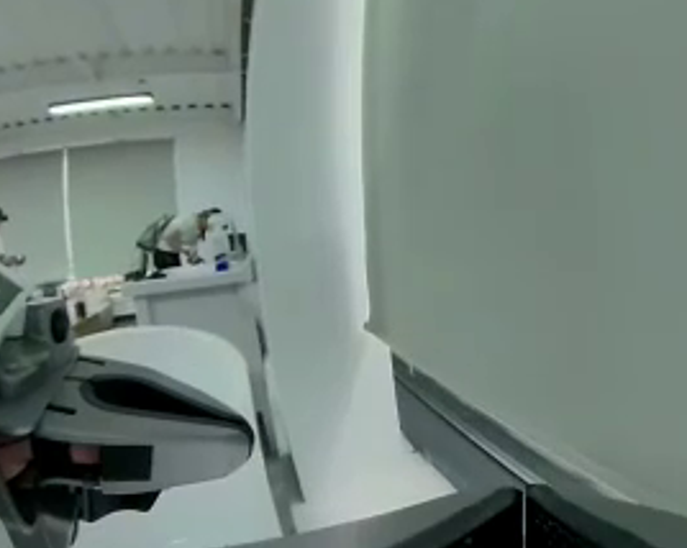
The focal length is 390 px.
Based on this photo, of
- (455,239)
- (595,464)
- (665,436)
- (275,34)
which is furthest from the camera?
(275,34)

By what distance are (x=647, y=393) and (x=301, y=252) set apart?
0.57m

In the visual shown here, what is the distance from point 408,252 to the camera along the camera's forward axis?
47.5 cm

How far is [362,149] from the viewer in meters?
0.65

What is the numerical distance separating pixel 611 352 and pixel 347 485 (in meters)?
0.68

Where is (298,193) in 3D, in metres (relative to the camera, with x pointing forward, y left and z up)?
(0.656, 0.074, 0.128)

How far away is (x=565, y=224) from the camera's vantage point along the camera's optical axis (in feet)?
0.67

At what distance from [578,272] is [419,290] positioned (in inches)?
10.24

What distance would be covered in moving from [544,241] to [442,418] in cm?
71.7

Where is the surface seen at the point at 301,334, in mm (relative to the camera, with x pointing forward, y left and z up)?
(684, 72, -100)

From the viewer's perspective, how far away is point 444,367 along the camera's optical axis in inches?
15.85

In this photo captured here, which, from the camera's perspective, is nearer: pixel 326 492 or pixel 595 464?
pixel 595 464

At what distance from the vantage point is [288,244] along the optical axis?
2.175ft

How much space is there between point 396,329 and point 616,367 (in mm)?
382

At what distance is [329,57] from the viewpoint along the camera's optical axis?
2.083 feet

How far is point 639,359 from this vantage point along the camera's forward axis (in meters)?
0.16

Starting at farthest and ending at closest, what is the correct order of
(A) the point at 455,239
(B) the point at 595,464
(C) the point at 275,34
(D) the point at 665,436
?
(C) the point at 275,34
(A) the point at 455,239
(B) the point at 595,464
(D) the point at 665,436

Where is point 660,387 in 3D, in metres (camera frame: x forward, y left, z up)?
(0.143, -0.152, -0.059)

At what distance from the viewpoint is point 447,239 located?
0.37m

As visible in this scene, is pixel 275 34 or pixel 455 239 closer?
pixel 455 239

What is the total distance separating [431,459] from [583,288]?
2.102 ft

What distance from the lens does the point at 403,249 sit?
49.1 cm

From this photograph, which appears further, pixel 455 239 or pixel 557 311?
pixel 455 239
